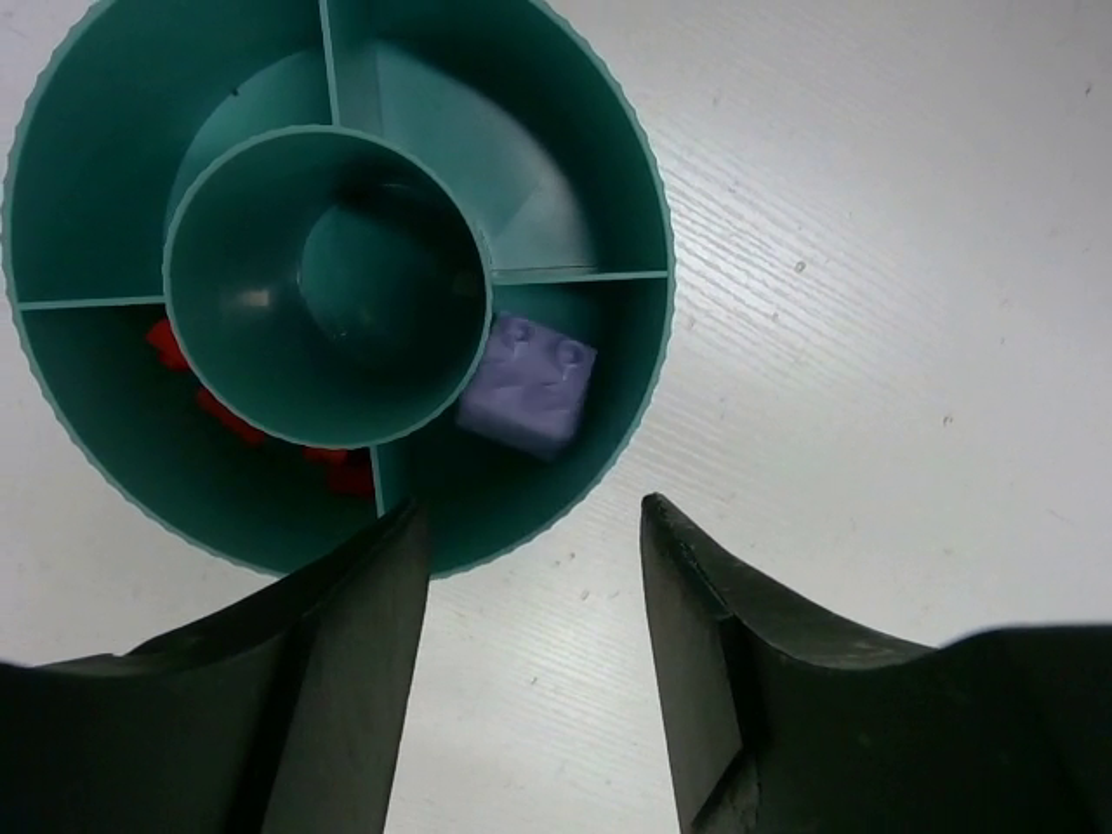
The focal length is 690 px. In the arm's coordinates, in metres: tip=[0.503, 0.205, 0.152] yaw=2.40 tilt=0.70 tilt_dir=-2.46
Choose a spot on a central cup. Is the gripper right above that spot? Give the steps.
Central cup: pixel (327, 287)
Going straight down, the gripper lands at: (519, 455)
Gap right in the image ≈ -0.059 m
Gap up in the image ≈ 0.049 m
Image right, in the arm's axes = (cos(yaw), sin(yaw)) = (cos(2.40), sin(2.40)) = (-0.737, 0.675)
Image up, in the arm's axes = (-sin(yaw), cos(yaw)) = (-0.675, -0.737)
Move = gap right * image right + gap up * image up = -0.059 * (-0.737, 0.675) + 0.049 * (-0.675, -0.737) = (0.010, -0.076) m
Goal = tip + move = (0.503, 0.205) + (0.010, -0.076) = (0.513, 0.129) m
Length of the move = sqrt(0.010^2 + (-0.076)^2) = 0.077 m
Lined up (within 0.02 m)? 0.077 >= 0.02, so no
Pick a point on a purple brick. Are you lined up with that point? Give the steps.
Purple brick: pixel (525, 388)
Going straight down, the gripper lands at: (519, 455)
Gap right in the image ≈ 0.002 m
Gap up in the image ≈ 0.020 m
Image right, in the arm's axes = (cos(yaw), sin(yaw)) = (cos(2.40), sin(2.40)) = (-0.737, 0.675)
Image up, in the arm's axes = (-sin(yaw), cos(yaw)) = (-0.675, -0.737)
Move = gap right * image right + gap up * image up = 0.002 * (-0.737, 0.675) + 0.020 * (-0.675, -0.737) = (-0.015, -0.013) m
Goal = tip + move = (0.503, 0.205) + (-0.015, -0.013) = (0.488, 0.192) m
Length of the move = sqrt((-0.015)^2 + (-0.013)^2) = 0.01985 m
Lined up (within 0.02 m)? 0.01985 < 0.02, so yes
